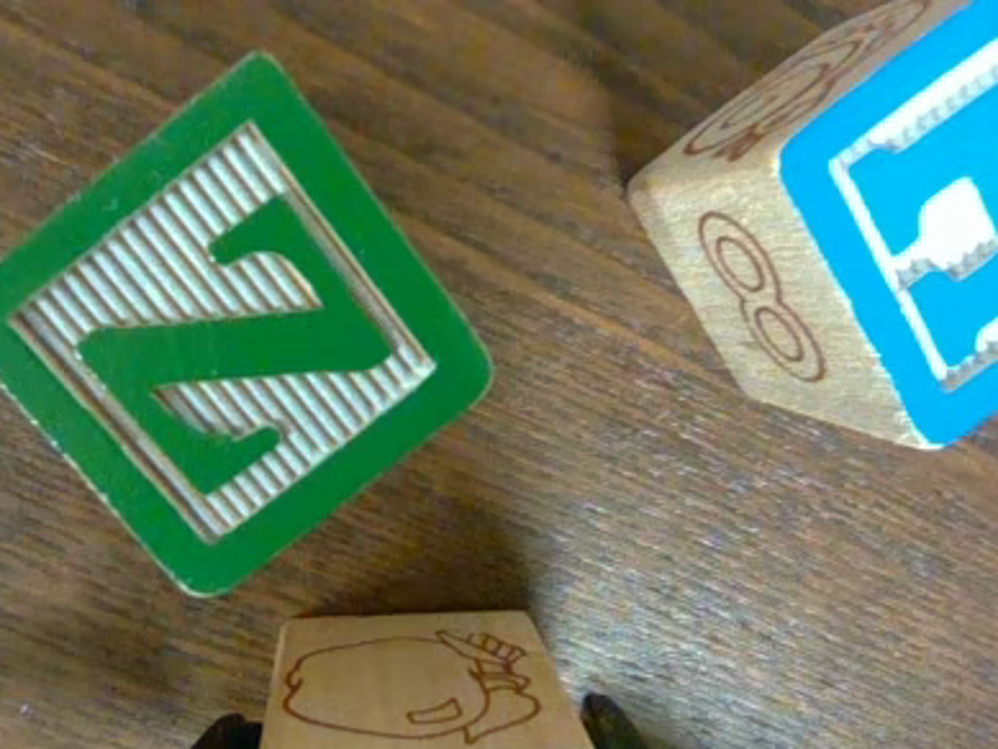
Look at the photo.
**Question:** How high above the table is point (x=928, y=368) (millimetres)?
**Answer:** 31 mm

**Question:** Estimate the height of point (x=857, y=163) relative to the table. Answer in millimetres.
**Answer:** 31 mm

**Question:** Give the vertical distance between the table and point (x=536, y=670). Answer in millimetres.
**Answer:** 15 mm

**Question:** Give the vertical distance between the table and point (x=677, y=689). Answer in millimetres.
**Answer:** 0 mm

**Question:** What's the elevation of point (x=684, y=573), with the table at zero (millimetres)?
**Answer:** 0 mm

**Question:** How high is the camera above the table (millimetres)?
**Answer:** 93 mm

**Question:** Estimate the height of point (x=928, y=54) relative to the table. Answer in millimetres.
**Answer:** 31 mm

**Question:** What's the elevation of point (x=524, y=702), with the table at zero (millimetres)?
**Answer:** 21 mm

